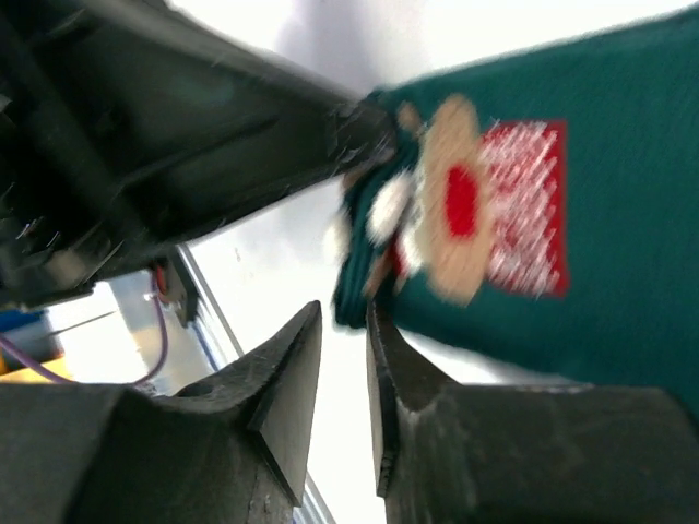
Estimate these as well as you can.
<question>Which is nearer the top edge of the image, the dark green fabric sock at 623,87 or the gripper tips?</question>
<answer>The dark green fabric sock at 623,87 is closer to the top edge than the gripper tips.</answer>
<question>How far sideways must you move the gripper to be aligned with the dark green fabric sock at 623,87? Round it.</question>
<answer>It comes to 0.06 meters right.</answer>
